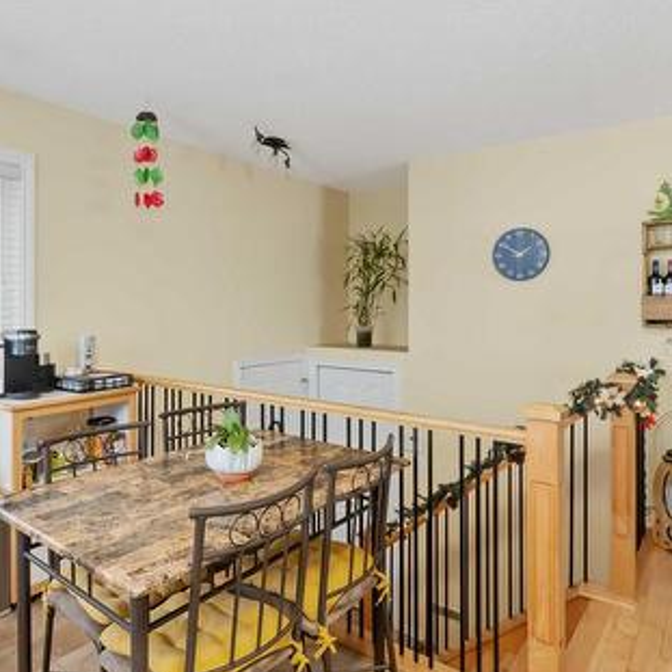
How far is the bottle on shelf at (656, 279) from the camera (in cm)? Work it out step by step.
Opposite edges: (655, 258), (656, 295)
True size ≈ 23.4 cm
Apparent size = sqrt((656 - 655)^2 + (295 - 258)^2) = 37 px
Focal length ≈ 550 px
Depth = focal length * true size / apparent size = 550 * 23.4 / 37 = 347.8 cm
